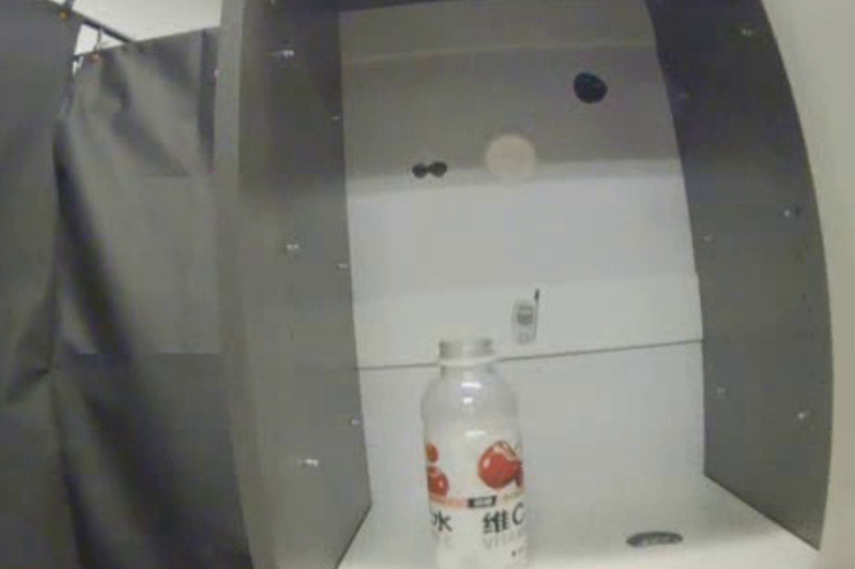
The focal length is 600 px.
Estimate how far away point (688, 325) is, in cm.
59.7
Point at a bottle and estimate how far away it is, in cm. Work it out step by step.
Pixel: (467, 398)
Opposite edges: (425, 474), (521, 468)
Apparent span = √((521 − 425)² + (474 − 468)²) = 96 px
True span ≈ 6.2 cm
Depth = focal length × true span / apparent span = 600 × 6.2 / 96 = 38.8 cm
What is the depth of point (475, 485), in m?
0.36
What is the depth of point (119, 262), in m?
1.01
